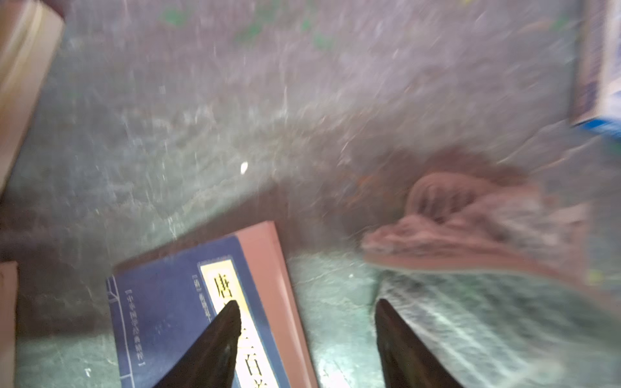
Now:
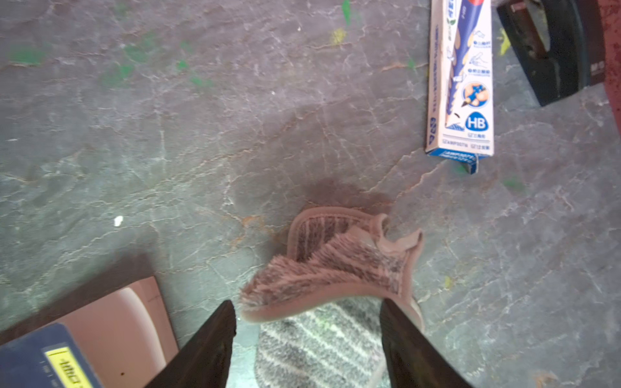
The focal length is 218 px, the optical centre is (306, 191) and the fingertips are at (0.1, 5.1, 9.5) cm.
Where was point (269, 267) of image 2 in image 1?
[400, 222]
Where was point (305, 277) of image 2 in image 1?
[448, 239]
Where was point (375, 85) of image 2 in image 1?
[513, 46]
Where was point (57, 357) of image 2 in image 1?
[212, 271]
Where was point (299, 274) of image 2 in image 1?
[440, 234]
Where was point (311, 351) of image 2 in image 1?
[444, 317]
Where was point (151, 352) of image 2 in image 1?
[278, 288]
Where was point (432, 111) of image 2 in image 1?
[591, 75]
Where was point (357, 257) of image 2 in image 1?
[518, 220]
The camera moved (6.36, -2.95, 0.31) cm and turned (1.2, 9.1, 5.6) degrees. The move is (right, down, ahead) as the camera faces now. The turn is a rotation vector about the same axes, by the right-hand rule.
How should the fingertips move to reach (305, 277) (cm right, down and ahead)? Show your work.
In image 1: (448, 239)
Lens distortion: small
Without the rotation = (448, 239) rotated by (-1.2, -9.1, -5.6) degrees = (407, 228)
Shift in x = 407 − 305 = 102 px
Pixels from centre = 407 − 306 = 101 px
Depth = (focal length × move right − pixels from centre × move ahead) ÷ shift = (218 × 6.36 − 101 × 0.31) ÷ 102 = (1386.48 − 31.31) ÷ 102 = 1355.17 ÷ 102 = 13.3 cm
Right of the camera ≈ 0.0 cm
Down from the camera ≈ 4.9 cm
Offset = (right, down, depth) − fingertips = (0.0, 4.9, 13.3) − (0.1, 5.1, 9.5) = (-0.1, -0.2, 3.8) cm
Would closing now pinch that exact spot? no
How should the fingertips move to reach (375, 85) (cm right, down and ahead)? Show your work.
In image 1: (513, 46)
Lens distortion: small
Without the rotation = (513, 46) rotated by (-1.2, -9.1, -5.6) degrees = (441, 53)
Shift in x = 441 − 375 = 66 px
Pixels from centre = 441 − 306 = 135 px
Depth = (focal length × move right − pixels from centre × move ahead) ÷ shift = (218 × 6.36 − 135 × 0.31) ÷ 66 = (1386.48 − 41.85) ÷ 66 = 1344.63 ÷ 66 = 20.4 cm
Right of the camera ≈ 6.5 cm
Down from the camera ≈ -9.3 cm
Offset = (right, down, depth) − fingertips = (6.5, -9.3, 20.4) − (0.1, 5.1, 9.5) = (6.4, -14.4, 10.9) cm
Would closing now pinch that exact spot? no
